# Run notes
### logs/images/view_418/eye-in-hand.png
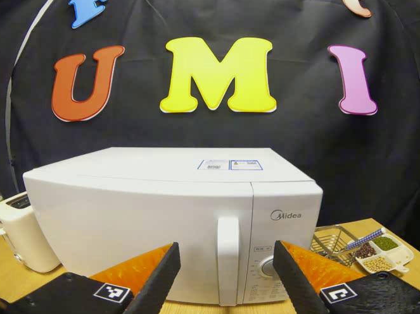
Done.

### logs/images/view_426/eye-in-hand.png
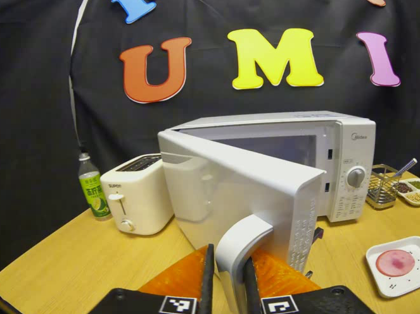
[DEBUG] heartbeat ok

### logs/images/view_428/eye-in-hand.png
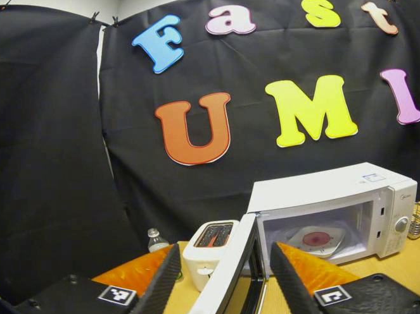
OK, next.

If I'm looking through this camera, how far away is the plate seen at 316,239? 0.460 metres
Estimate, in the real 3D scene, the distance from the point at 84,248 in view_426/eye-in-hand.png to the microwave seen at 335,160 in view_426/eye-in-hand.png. 0.555 metres
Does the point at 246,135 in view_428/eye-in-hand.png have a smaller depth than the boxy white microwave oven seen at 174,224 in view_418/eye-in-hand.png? no
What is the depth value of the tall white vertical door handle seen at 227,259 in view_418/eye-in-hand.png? 0.167 metres
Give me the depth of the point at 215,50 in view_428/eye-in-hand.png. 0.727 metres
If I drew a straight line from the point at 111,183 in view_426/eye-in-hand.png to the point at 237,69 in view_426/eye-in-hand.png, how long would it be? 0.579 metres
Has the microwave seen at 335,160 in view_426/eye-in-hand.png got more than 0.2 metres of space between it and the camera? yes
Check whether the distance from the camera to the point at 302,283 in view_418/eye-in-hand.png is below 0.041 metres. no
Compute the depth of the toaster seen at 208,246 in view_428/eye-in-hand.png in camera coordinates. 0.411 metres
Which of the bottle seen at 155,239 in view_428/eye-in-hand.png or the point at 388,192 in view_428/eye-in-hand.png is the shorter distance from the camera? the point at 388,192 in view_428/eye-in-hand.png
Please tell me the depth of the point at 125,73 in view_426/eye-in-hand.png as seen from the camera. 0.686 metres
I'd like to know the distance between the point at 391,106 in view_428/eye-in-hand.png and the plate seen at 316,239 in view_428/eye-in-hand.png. 0.676 metres
